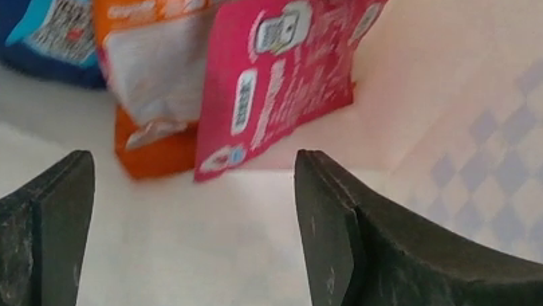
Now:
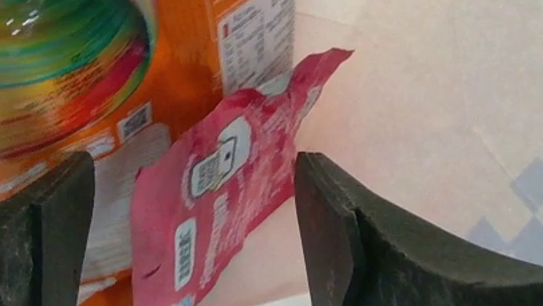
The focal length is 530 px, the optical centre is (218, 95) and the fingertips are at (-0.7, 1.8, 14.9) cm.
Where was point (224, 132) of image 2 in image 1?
[289, 5]
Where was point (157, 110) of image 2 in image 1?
out of view
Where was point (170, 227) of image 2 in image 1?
[235, 70]
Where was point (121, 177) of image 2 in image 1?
[206, 35]
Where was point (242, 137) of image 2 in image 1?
[303, 16]
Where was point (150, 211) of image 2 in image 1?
[221, 50]
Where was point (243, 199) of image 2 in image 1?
[297, 74]
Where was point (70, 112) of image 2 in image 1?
out of view
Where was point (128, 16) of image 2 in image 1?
out of view
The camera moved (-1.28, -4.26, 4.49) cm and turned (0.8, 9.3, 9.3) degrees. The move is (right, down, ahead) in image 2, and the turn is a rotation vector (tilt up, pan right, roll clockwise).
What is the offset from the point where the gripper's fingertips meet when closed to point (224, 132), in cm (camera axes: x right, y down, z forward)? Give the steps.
In image 1: (289, 5)
Lens distortion: small
Corrected for the turn = (289, 5) rotated by (-0.8, -9.3, -9.3) degrees = (188, 10)
Disparity in y = 10 − 132 = -122 px
Pixels from centre = 10 − 95 = -85 px
Depth = (focal length × move down − pixels from centre × move ahead) ÷ disparity = (530 × (-4.26) − (-85) × 4.49) ÷ (-122) = (-2257.8 − (-381.65)) ÷ (-122) = -1876.15 ÷ (-122) = 15.4 cm
Right of the camera = (x − centre x) × depth ÷ focal length = (224 − 218) × 15.4 ÷ 530 = 0.2 cm
Down from the camera = (y − centre y) × depth ÷ focal length = (132 − 95) × 15.4 ÷ 530 = 1.1 cm
From the fingertips = (right, down, depth) − fingertips = (0.2, 1.1, 15.4) − (-0.7, 1.8, 14.9) = (0.9, -0.7, 0.5) cm
Between the fingers? maybe
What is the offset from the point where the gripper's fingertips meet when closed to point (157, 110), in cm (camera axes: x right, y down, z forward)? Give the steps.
In image 1: out of view, so can't triangulate
Depth ≈ 15.4 cm
Right of the camera = (x − centre x) × depth ÷ focal length = (157 − 218) × 15.4 ÷ 530 = -1.8 cm
Down from the camera = (y − centre y) × depth ÷ focal length = (110 − 95) × 15.4 ÷ 530 = 0.4 cm
From the fingertips = (right, down, depth) − fingertips = (-1.8, 0.4, 15.4) − (-0.7, 1.8, 14.9) = (-1.1, -1.4, 0.5) cm
Between the fingers? maybe
